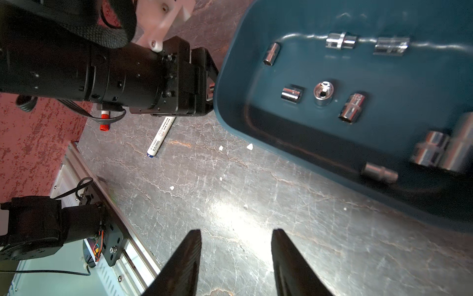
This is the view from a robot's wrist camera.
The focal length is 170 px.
> If we only count the gripper's forward direction, how far is the shallow dark teal tub near (x=417, y=87) from the fingertips (cm)?
10.6
> Say the move that gets the fingers lined up with the shallow dark teal tub near (x=417, y=87). Use cm. Positive means right and up.
[17.8, 6.3]
